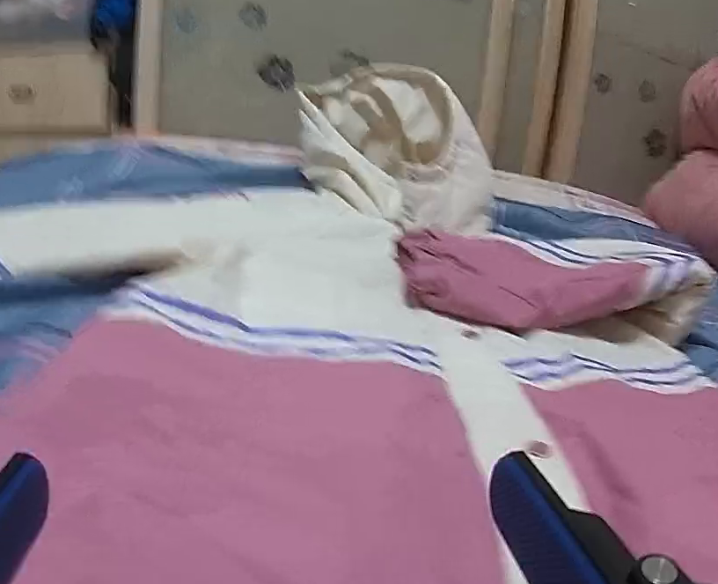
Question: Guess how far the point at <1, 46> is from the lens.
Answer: 104.5 cm

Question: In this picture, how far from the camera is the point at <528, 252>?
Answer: 55.6 cm

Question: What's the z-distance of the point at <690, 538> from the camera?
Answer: 23.8 cm

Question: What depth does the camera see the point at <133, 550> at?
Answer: 17.7 cm

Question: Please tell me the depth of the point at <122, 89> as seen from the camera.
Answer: 111.3 cm

